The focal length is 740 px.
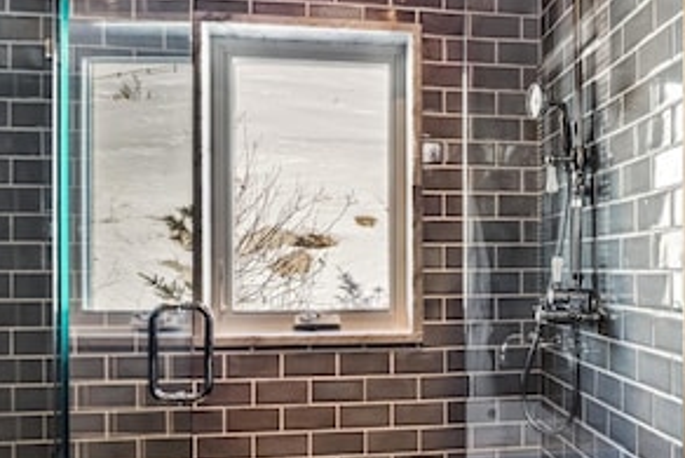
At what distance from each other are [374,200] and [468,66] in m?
0.59

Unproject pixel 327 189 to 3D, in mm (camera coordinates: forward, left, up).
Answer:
(2623, 38, 134)

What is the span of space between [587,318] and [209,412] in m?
1.30

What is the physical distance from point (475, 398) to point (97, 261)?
3.82ft

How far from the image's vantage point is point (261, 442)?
8.21ft

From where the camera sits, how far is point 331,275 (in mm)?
2608

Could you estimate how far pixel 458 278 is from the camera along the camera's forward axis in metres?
2.51

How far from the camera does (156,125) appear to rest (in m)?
2.30

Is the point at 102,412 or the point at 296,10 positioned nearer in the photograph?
the point at 102,412

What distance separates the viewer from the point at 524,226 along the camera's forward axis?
6.90 ft

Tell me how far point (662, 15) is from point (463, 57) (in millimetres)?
962

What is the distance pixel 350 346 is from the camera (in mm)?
2511

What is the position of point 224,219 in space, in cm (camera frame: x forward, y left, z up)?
(261, 38, 3)

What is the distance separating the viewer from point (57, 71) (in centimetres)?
188

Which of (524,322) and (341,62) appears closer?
(524,322)

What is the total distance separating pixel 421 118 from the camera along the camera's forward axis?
2.54m

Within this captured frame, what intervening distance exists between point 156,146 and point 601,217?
1304 mm

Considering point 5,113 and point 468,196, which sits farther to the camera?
point 468,196

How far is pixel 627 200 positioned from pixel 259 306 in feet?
4.39

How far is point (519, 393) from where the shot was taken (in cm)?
213

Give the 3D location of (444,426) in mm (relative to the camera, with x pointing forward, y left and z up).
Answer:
(2499, -359, -687)
